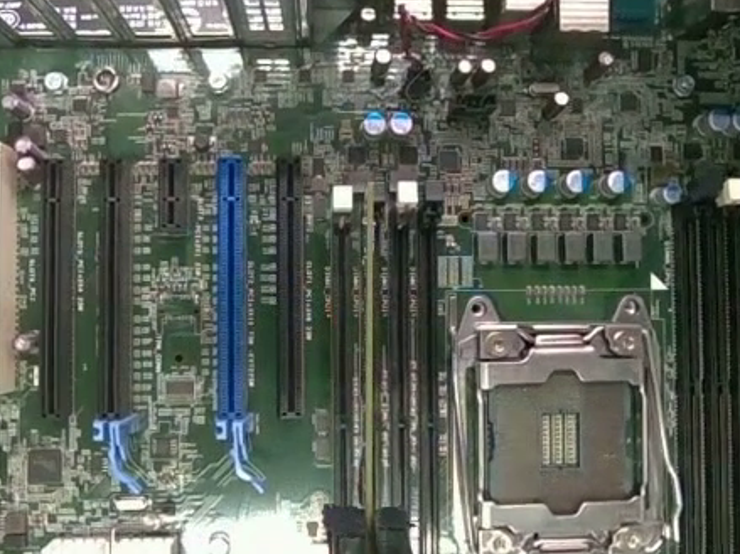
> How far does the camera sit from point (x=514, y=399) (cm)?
24.4
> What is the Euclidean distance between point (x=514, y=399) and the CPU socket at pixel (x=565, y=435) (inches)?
0.9
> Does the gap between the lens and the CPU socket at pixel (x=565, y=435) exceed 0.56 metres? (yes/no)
no
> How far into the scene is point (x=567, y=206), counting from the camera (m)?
0.251
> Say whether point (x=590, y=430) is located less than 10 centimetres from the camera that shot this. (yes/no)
no
